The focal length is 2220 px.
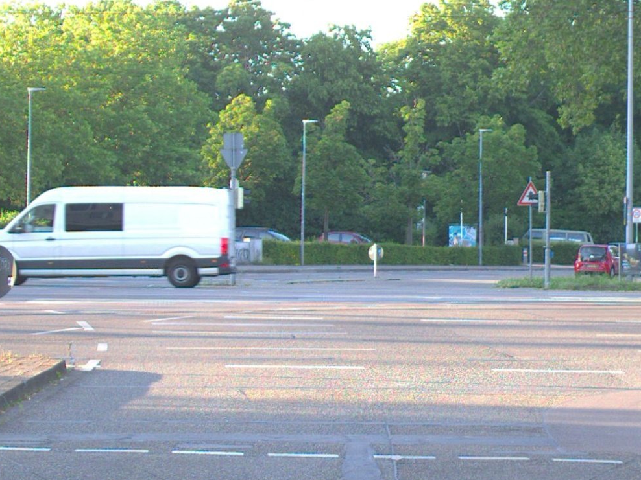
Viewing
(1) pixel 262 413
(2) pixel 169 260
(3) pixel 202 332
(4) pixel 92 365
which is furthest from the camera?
(2) pixel 169 260

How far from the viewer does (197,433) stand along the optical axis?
17.4m

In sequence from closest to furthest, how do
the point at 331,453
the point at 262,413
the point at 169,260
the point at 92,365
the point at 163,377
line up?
1. the point at 331,453
2. the point at 262,413
3. the point at 163,377
4. the point at 92,365
5. the point at 169,260

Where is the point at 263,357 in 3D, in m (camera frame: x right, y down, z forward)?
(-0.67, 1.38, 26.39)

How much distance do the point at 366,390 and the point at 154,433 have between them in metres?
5.15

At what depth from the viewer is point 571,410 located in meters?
20.4

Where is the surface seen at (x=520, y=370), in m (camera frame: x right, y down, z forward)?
(2.27, 1.48, 25.17)

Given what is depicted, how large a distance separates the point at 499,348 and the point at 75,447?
12905 mm

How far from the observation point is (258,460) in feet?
51.4

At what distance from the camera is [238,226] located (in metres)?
56.2

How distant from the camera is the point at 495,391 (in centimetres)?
2248

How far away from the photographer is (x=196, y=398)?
819 inches

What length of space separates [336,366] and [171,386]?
10.7 feet

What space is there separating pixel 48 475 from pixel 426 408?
6.38m

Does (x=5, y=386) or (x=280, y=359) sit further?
(x=280, y=359)

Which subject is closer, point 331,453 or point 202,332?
point 331,453

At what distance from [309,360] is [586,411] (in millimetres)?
6442

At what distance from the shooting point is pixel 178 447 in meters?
16.4

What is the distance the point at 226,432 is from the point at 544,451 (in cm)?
251

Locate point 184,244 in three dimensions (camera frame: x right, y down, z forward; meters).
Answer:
(-3.42, 0.11, 56.20)

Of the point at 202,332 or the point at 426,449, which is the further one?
the point at 202,332

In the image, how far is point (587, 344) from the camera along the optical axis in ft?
96.4

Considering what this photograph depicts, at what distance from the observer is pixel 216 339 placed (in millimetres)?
29641
